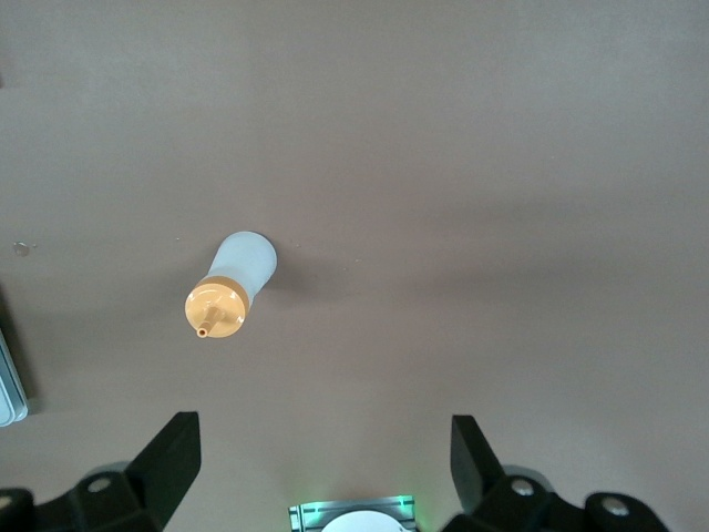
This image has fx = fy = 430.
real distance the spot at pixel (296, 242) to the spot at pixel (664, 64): 46.6 centimetres.
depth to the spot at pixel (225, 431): 60.8 centimetres.
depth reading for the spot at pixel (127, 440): 60.5 centimetres.
